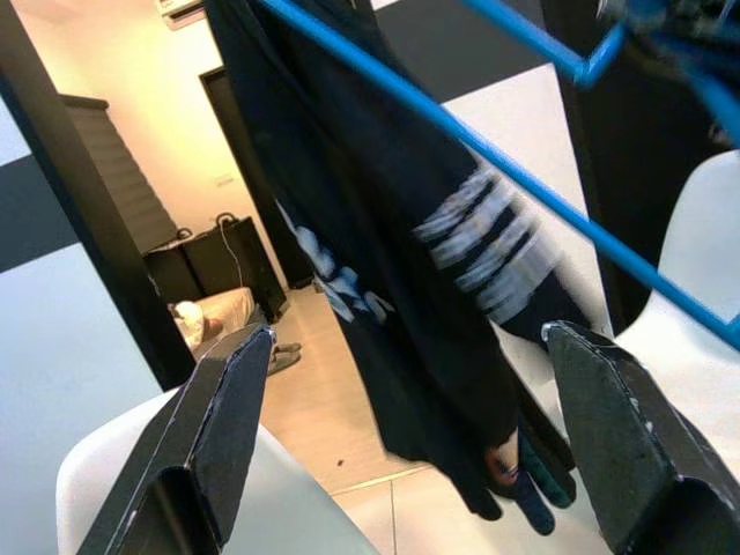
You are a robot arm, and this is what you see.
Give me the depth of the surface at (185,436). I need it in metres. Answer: The surface at (185,436) sits about 0.072 meters away.
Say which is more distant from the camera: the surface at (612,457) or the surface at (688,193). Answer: Probably the surface at (688,193).
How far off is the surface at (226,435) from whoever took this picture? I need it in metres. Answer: The camera is 0.080 meters from the surface at (226,435).
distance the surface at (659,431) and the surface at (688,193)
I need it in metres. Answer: Approximately 0.955 meters.
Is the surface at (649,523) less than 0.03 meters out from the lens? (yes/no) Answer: no
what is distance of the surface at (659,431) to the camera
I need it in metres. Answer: 0.071 meters, roughly.
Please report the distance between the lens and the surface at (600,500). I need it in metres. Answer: About 0.086 meters from the camera.
